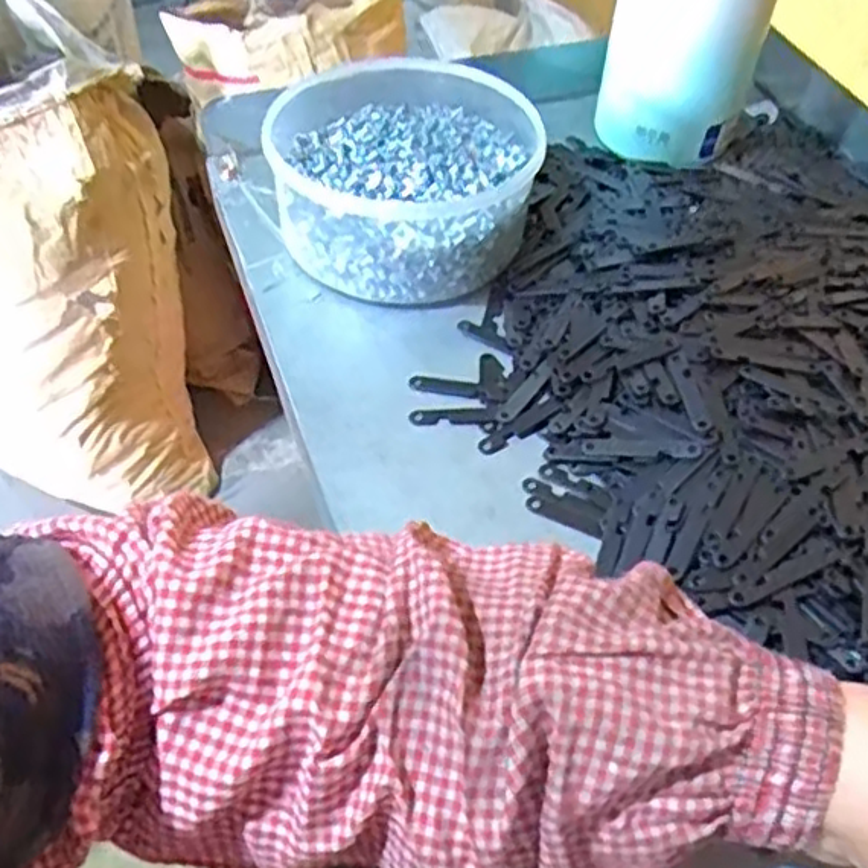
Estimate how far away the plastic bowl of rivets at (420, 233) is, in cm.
51.0
